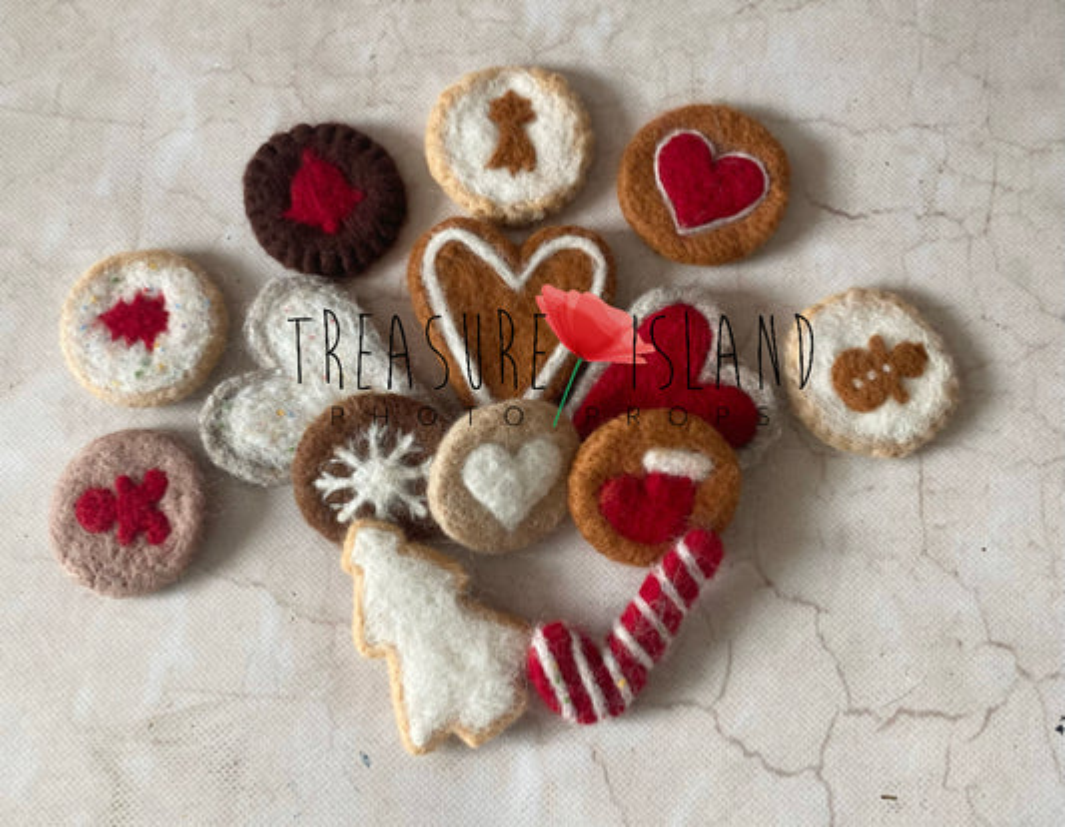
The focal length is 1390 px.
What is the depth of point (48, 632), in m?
0.390
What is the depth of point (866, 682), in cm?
38.3
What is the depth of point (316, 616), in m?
0.388
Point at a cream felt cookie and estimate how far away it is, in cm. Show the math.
Pixel: (434, 640)
Edge pixels: (358, 522), (494, 736)
Apparent size = √((494 − 358)² + (736 − 522)²) = 254 px
Actual size ≈ 6.8 cm
Depth = focal length × actual size ÷ apparent size = 1390 × 6.8 ÷ 254 = 37.2 cm
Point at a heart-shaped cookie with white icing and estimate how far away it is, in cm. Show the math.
Pixel: (502, 304)
Edge pixels: (442, 358), (580, 228)
Apparent size = √((580 − 442)² + (358 − 228)²) = 190 px
Actual size ≈ 5.4 cm
Depth = focal length × actual size ÷ apparent size = 1390 × 5.4 ÷ 190 = 39.5 cm
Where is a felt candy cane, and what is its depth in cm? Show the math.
Pixel: (628, 642)
Edge pixels: (548, 706), (720, 544)
Apparent size = √((720 − 548)² + (706 − 544)²) = 236 px
Actual size ≈ 6.3 cm
Depth = focal length × actual size ÷ apparent size = 1390 × 6.3 ÷ 236 = 37.1 cm
